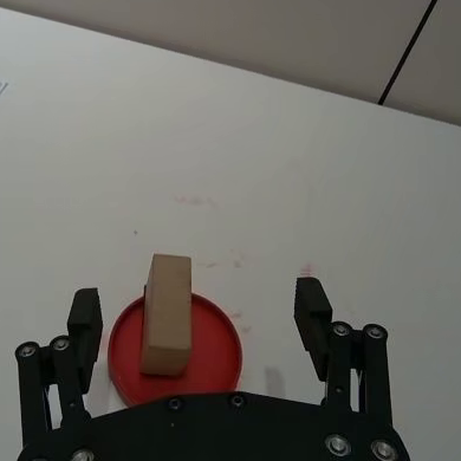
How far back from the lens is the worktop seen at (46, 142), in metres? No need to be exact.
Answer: approx. 0.32 m
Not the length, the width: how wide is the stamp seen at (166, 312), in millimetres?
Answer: approx. 21 mm
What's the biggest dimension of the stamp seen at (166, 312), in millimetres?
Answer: approx. 55 mm
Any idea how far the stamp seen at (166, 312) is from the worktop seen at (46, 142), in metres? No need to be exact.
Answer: approx. 0.16 m
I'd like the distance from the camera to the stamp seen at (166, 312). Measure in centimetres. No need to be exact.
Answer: approx. 21 cm
